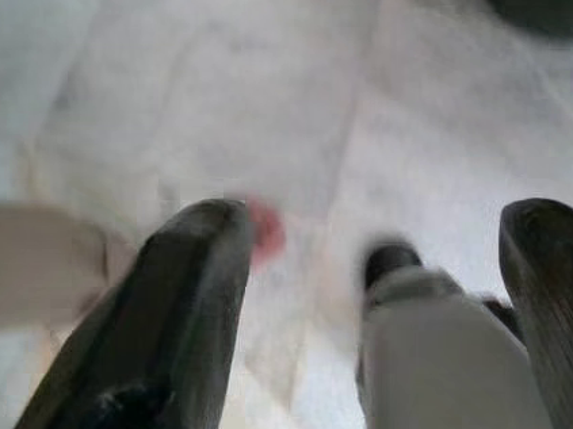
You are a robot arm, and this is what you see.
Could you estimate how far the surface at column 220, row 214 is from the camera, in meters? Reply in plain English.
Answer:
In this image, the depth of the surface at column 220, row 214 is roughly 0.09 meters.
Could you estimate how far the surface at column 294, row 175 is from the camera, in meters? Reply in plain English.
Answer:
In this image, the depth of the surface at column 294, row 175 is roughly 0.67 meters.
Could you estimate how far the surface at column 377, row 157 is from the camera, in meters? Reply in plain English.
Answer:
In this image, the depth of the surface at column 377, row 157 is roughly 0.65 meters.
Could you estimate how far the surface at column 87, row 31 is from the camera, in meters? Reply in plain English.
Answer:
In this image, the depth of the surface at column 87, row 31 is roughly 0.74 meters.
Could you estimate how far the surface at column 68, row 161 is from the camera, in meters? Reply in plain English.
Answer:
In this image, the depth of the surface at column 68, row 161 is roughly 0.73 meters.
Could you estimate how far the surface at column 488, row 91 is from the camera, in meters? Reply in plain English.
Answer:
In this image, the depth of the surface at column 488, row 91 is roughly 0.63 meters.
